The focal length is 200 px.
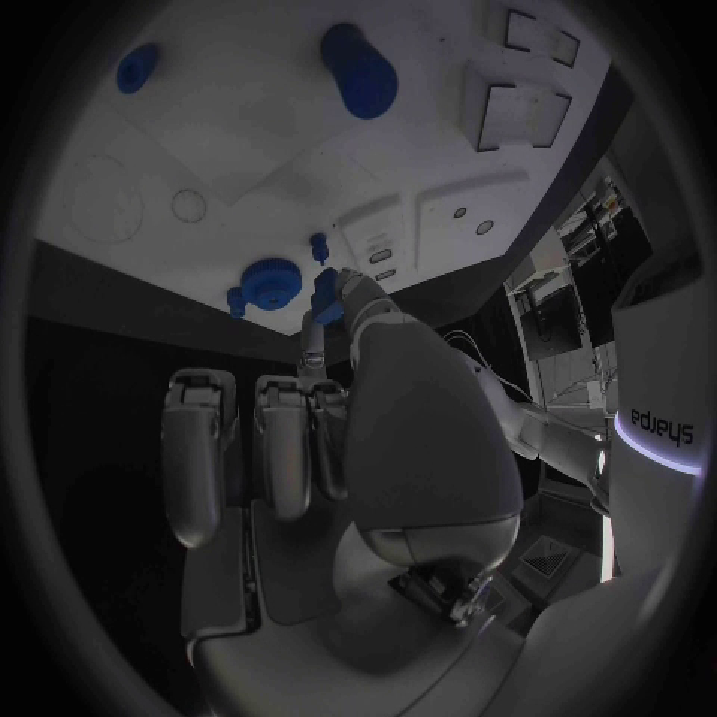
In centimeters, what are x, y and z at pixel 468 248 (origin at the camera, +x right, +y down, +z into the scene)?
(14.3, -10.9, 21.2)

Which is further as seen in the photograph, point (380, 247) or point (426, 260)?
point (426, 260)

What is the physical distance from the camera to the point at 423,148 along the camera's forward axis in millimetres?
98

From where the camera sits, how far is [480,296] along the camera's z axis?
434mm

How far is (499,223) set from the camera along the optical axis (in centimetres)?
16.8

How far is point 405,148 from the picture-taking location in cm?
9.7

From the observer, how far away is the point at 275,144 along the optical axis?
0.07m

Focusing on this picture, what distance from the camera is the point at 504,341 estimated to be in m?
1.18

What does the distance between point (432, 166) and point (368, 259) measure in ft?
0.31

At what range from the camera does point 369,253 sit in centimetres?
18.3

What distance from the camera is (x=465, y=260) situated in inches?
9.60

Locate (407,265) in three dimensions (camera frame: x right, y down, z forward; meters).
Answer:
(0.064, -0.089, 0.227)

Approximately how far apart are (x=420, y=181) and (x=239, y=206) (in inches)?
5.03

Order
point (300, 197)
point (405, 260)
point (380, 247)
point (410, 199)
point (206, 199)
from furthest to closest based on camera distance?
point (405, 260), point (380, 247), point (410, 199), point (300, 197), point (206, 199)

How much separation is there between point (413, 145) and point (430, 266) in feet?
0.53

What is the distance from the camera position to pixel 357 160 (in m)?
0.10

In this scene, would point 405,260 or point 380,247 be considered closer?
point 380,247

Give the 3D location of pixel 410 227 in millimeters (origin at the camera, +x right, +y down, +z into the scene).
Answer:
(53, -97, 168)

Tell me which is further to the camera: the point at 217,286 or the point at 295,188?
the point at 217,286

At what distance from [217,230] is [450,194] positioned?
17.8 cm

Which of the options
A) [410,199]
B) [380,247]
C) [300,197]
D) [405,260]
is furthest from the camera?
[405,260]

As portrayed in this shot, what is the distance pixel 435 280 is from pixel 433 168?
19.9 centimetres

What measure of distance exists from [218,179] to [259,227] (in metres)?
0.05
